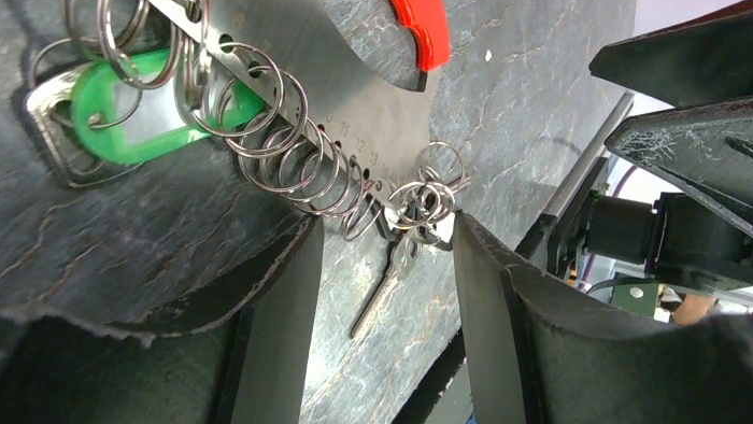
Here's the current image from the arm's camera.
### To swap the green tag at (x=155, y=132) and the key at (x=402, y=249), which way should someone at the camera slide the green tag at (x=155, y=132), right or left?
right

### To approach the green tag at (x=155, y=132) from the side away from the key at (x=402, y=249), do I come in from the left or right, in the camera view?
left

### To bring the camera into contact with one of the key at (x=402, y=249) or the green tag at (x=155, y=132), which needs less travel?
the green tag

